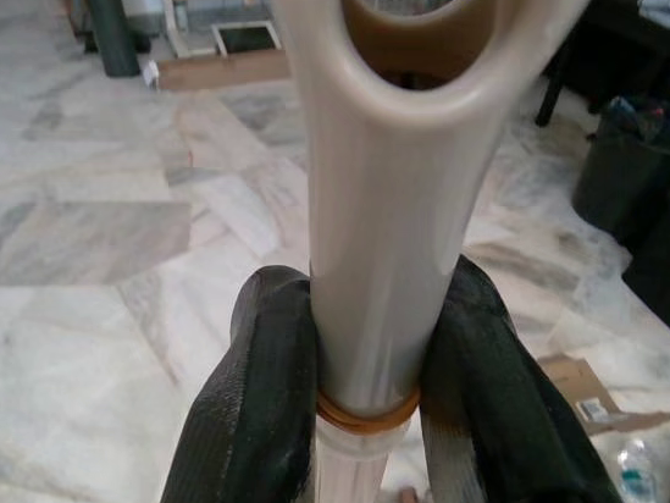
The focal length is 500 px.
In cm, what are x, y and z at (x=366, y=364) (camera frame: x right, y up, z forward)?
(0.5, -1.8, 7.9)

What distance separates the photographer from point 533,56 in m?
0.068

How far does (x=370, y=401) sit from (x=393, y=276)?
0.029 metres

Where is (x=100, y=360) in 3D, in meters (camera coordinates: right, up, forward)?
(-0.451, -0.211, 0.947)

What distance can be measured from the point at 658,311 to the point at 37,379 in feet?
4.262

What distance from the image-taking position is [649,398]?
3.146 ft

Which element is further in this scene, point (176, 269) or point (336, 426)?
point (176, 269)

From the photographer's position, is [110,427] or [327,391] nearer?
[327,391]

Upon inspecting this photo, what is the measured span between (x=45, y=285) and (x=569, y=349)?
112.9 cm

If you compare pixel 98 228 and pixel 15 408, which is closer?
pixel 15 408

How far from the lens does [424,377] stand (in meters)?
0.083

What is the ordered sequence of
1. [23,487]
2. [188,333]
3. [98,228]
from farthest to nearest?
[98,228] → [188,333] → [23,487]

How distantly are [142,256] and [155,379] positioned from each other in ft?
1.125

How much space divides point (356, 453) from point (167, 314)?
1.007 metres

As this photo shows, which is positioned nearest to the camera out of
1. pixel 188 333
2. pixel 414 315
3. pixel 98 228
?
pixel 414 315

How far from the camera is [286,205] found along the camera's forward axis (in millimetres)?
1329

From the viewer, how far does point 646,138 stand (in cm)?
118.2

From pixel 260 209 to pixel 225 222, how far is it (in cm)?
10.2

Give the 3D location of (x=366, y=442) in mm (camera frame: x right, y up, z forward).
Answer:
(6, -37, 96)

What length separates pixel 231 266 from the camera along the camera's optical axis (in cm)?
115.2

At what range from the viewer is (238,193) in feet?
4.443

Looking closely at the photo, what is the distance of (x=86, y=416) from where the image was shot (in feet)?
2.834

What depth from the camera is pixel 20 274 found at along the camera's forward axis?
109.6 centimetres
